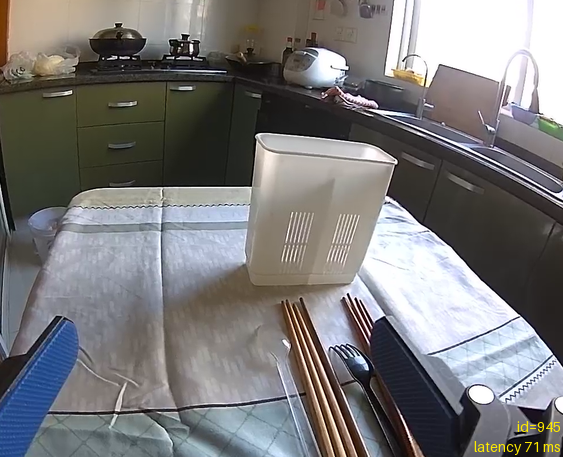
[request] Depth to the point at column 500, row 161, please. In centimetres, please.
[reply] 115.2 centimetres
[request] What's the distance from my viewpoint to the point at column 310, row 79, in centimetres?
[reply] 161.4 centimetres
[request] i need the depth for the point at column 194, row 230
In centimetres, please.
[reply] 47.4 centimetres
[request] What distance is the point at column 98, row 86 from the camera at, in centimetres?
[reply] 141.9 centimetres
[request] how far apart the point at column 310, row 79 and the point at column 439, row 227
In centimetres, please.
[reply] 98.9 centimetres
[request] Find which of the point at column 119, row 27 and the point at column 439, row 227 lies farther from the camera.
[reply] The point at column 119, row 27
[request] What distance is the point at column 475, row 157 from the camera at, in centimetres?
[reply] 90.7 centimetres
